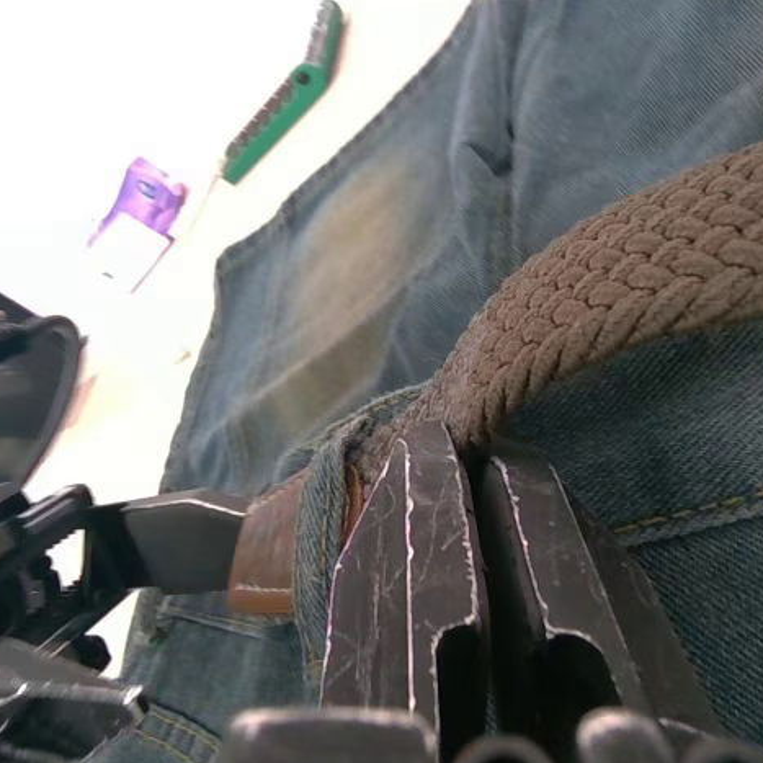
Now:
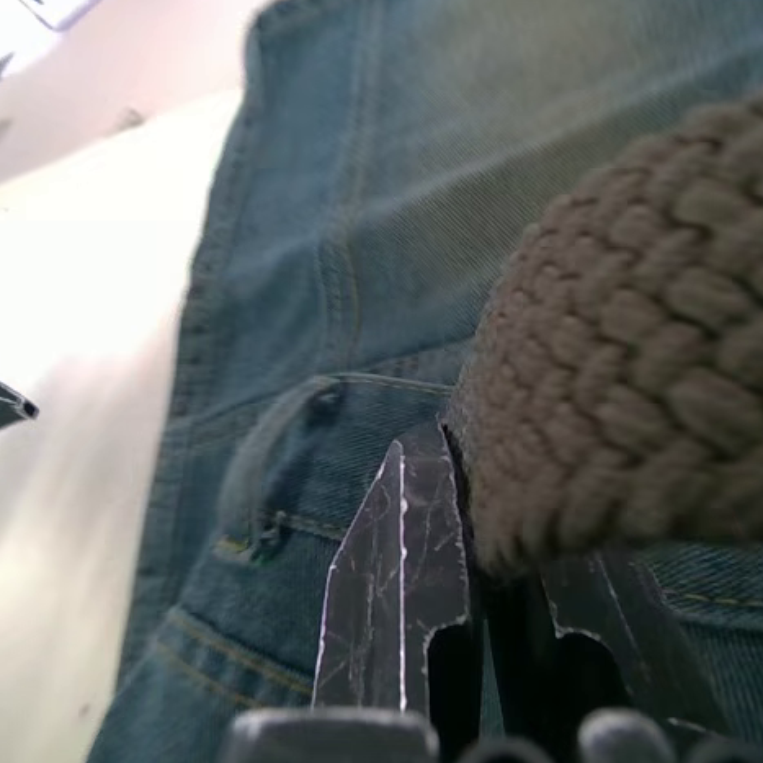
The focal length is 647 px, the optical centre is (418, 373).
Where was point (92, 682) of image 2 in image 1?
out of view
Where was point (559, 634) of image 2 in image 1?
on the gripper
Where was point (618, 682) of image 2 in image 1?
on the gripper
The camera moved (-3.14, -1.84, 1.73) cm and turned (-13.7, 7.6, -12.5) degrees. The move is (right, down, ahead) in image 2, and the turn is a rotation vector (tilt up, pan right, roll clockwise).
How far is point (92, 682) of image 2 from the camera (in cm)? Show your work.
Match in image 1: out of view, so can't triangulate
Depth ~ 21.2 cm
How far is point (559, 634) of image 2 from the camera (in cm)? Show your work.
Match in image 1: it moves with the camera, so can't triangulate
Depth ~ 6.0 cm
